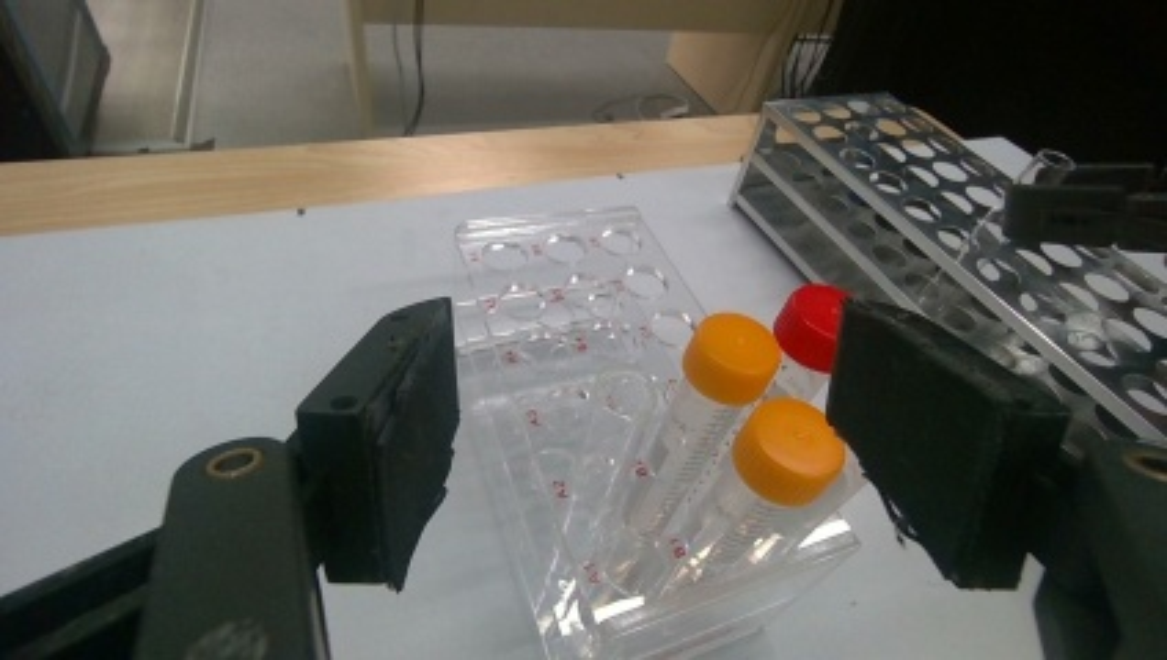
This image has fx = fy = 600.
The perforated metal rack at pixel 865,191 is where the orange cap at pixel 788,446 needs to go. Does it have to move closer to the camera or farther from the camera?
farther
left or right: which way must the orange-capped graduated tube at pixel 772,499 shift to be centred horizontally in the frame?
left
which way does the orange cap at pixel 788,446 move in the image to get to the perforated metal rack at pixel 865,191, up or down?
up
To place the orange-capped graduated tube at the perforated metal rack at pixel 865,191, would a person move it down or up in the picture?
up
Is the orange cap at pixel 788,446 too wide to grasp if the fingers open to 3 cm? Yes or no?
No
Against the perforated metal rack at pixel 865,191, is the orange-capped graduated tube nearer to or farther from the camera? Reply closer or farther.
closer
